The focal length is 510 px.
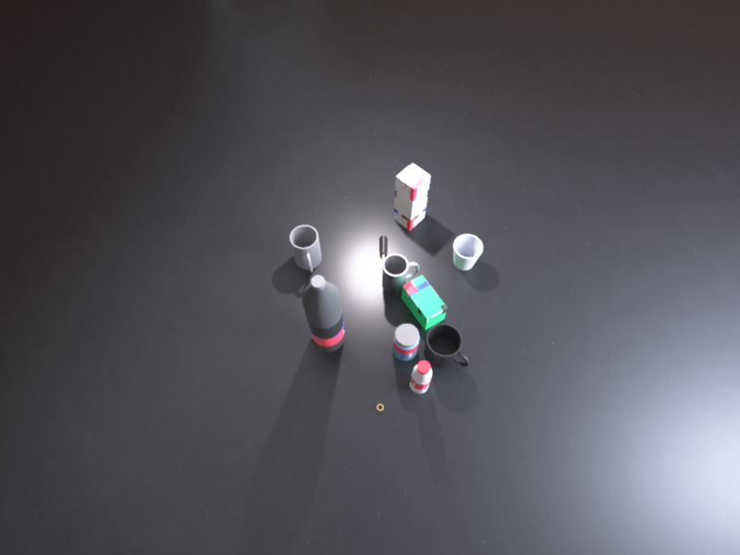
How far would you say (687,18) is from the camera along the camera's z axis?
202.5 centimetres

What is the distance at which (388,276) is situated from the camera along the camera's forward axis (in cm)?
135.1

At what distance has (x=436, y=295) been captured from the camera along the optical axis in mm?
1352

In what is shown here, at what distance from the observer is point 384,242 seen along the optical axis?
1.493 metres

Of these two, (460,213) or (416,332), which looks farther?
(460,213)

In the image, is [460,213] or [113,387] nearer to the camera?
[113,387]

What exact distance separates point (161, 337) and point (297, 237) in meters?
0.455

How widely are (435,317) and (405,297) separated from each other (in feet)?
0.339

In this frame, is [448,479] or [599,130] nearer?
[448,479]

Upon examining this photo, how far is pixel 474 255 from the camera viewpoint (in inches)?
57.82

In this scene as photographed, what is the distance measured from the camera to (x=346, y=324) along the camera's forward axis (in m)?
1.392

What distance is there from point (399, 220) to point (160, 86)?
1.040 m

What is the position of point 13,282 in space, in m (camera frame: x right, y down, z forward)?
(-1.019, 0.015, 1.458)

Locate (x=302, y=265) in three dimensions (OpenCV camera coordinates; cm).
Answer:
(-19.2, -3.3, 146.0)

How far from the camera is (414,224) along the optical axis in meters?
1.536

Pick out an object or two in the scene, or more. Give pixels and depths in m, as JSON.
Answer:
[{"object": "cup", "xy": [468, 250], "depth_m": 1.477}, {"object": "jar", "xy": [405, 341], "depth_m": 1.253}, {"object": "mug", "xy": [444, 345], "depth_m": 1.356}, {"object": "bottle", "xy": [324, 314], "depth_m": 1.149}]

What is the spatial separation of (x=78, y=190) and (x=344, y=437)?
3.785 ft

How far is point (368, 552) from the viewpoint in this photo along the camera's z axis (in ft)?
3.693
